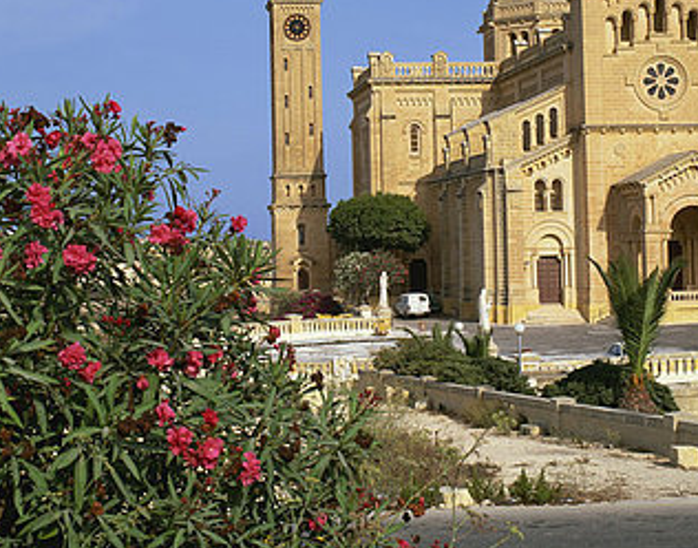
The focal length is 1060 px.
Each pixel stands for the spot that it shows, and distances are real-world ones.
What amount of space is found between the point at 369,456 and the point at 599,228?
40.4m

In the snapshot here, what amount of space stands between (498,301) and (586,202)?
5.49 metres

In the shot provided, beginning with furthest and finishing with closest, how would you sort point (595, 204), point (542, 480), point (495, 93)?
point (495, 93), point (595, 204), point (542, 480)

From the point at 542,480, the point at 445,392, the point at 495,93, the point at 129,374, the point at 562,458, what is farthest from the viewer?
the point at 495,93

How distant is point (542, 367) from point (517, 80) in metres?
28.9

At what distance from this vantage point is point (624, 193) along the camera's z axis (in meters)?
43.4

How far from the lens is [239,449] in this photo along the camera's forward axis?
172 inches

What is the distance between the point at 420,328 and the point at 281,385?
38.6 m

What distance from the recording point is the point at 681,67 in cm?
4455

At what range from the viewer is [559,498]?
1519 cm

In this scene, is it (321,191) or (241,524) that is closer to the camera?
(241,524)

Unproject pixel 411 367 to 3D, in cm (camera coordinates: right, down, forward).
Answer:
(152, 225, 2605)

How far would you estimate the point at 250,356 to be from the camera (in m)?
4.78

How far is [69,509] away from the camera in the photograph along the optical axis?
4.01 m

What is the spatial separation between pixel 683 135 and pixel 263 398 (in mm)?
42947

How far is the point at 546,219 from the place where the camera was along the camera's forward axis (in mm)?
43684

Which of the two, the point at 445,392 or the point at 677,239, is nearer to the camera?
the point at 445,392

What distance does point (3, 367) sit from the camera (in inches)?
155

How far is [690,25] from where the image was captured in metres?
45.1

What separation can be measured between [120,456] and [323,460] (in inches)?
34.5

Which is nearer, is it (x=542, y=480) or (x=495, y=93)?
(x=542, y=480)

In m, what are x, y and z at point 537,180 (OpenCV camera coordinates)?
(7.78, -3.88, 43.83)

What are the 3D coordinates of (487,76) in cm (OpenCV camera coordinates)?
(753, -1078, 5747)
